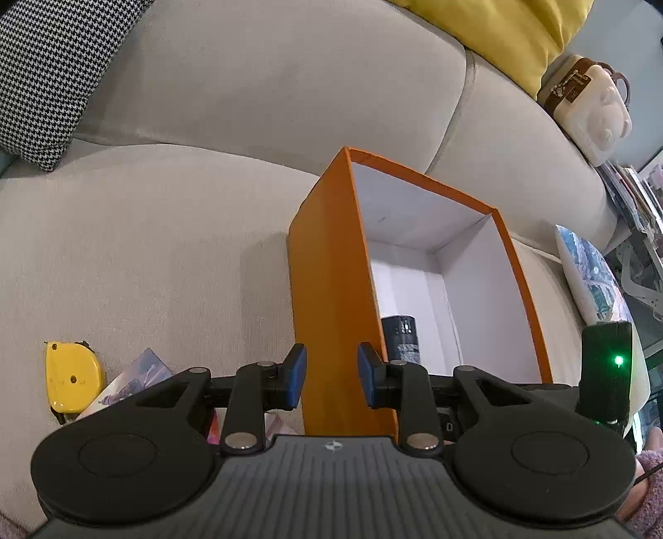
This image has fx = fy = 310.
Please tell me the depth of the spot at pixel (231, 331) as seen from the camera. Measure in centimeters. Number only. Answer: 23.6
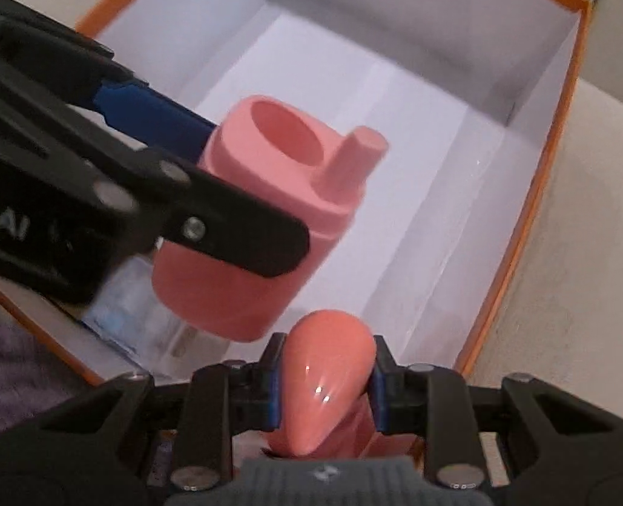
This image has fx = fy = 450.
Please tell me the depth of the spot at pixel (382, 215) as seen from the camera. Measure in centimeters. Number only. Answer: 26.2
